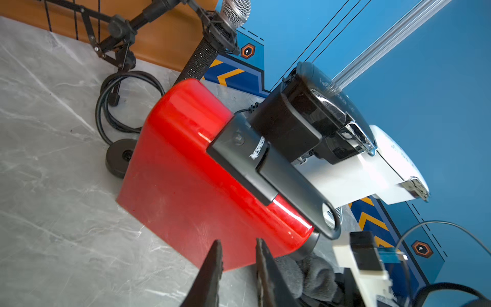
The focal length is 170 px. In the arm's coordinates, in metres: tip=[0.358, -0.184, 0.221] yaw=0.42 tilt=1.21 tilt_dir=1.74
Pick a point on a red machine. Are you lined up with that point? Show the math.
Red machine: pixel (210, 186)
Going straight down, the gripper lands at: (153, 275)
Gap right in the picture ≈ -0.002 m
Gap up in the picture ≈ 0.055 m
Picture right, in the arm's axes = (cos(yaw), sin(yaw)) = (cos(0.42), sin(0.42)) = (0.913, 0.408)
Picture up, in the arm's axes = (-sin(yaw), cos(yaw)) = (-0.408, 0.913)
Move = gap right * picture right + gap up * picture up = -0.002 * (0.913, 0.408) + 0.055 * (-0.408, 0.913) = (-0.024, 0.049) m
Target = tip + move = (0.358, -0.184) + (-0.024, 0.049) = (0.334, -0.135) m
Distance to move = sqrt((-0.024)^2 + 0.049^2) = 0.055 m
Lined up (within 0.02 m)? 0.055 >= 0.02, so no
